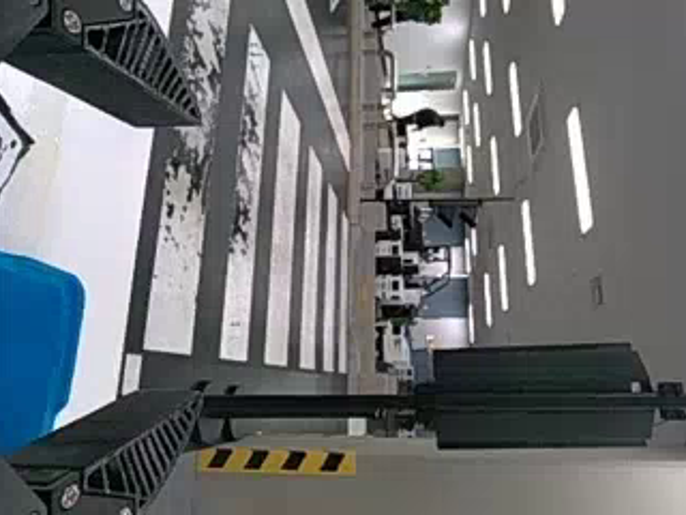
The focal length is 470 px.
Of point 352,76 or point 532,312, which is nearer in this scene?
point 532,312

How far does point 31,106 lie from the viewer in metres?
0.500

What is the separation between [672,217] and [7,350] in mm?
3425

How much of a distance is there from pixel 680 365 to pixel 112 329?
3289 mm

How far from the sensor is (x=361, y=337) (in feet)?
24.355

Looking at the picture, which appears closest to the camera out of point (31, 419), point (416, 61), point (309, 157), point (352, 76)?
point (31, 419)

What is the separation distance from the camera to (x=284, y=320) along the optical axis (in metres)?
3.868

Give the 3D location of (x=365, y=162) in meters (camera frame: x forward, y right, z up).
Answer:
(8.269, 0.413, 1.699)

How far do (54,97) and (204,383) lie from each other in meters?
2.156

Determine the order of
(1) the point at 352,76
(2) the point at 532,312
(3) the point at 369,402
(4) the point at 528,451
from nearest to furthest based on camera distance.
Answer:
(3) the point at 369,402, (4) the point at 528,451, (2) the point at 532,312, (1) the point at 352,76

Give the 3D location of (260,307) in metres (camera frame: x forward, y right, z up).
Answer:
(3.314, -0.572, -0.353)

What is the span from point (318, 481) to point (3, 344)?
2.070m

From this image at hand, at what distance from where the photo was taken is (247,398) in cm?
164.8

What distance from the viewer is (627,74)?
3.430m

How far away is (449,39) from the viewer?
962.2cm

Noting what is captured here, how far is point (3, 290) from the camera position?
43.2 cm

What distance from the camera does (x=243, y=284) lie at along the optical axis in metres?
3.032

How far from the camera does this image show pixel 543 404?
1.474 meters

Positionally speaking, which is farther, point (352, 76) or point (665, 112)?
point (352, 76)

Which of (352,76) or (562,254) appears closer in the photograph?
(562,254)

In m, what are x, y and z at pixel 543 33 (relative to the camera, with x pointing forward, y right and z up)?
(5.841, 2.605, 2.914)

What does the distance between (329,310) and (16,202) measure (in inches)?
203.68

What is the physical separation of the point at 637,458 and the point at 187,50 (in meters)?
2.952
